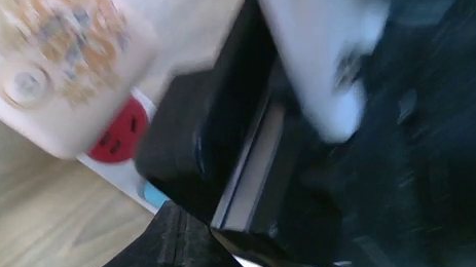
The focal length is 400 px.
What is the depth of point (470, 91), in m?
0.061
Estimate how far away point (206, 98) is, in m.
0.060
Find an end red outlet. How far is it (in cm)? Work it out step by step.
Pixel: (116, 145)
Edges: (104, 163), (144, 111)
Span in pixels = sqrt((144 - 104)**2 + (163 - 111)**2) = 66 px
Real span ~ 3.5 cm
Depth = focal length * real span / span in pixels = 400 * 3.5 / 66 = 21.2 cm
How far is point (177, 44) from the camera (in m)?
0.242
